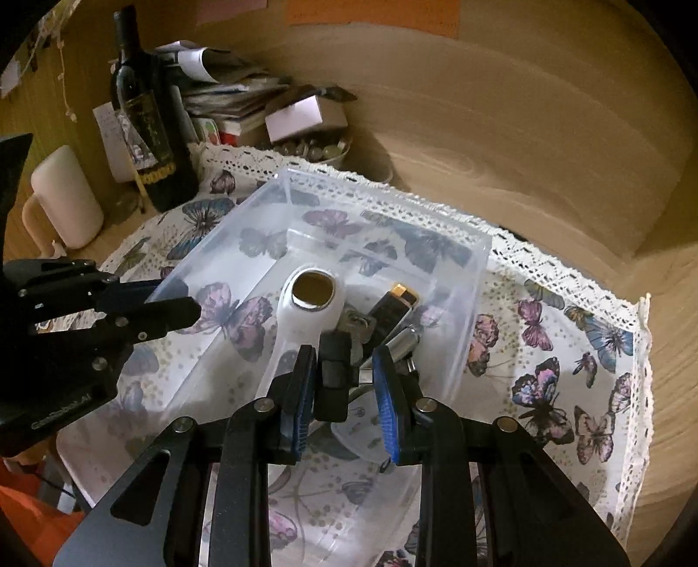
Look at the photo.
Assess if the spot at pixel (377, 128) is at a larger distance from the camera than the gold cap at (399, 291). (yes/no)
yes

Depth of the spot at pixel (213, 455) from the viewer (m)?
around 0.06 m

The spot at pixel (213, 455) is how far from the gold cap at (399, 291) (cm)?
around 17 cm

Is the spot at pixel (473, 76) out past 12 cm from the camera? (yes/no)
yes

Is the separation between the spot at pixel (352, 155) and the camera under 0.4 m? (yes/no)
yes

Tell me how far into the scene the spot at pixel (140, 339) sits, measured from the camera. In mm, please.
around 100 mm

